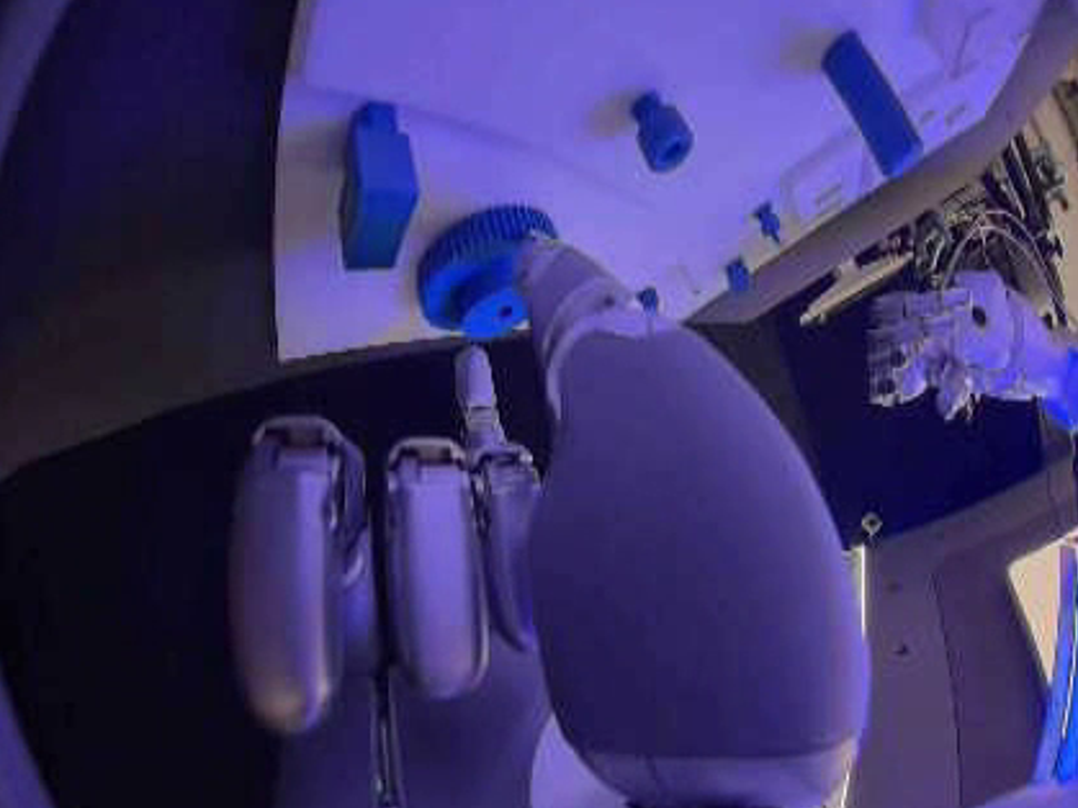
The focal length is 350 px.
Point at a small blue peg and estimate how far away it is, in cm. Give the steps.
Location: (659, 129)
Edges: (641, 93), (678, 167)
Apparent span = √((678 − 641)² + (167 − 93)²) = 83 px
Actual span ≈ 1.8 cm
Depth = focal length × actual span / apparent span = 350 × 1.8 / 83 = 7.6 cm
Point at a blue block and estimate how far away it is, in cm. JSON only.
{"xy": [376, 183], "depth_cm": 5.4}
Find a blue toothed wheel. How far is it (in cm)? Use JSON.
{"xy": [484, 266], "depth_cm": 11.5}
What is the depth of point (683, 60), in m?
0.066
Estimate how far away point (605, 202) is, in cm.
12.5
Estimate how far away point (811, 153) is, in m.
0.138
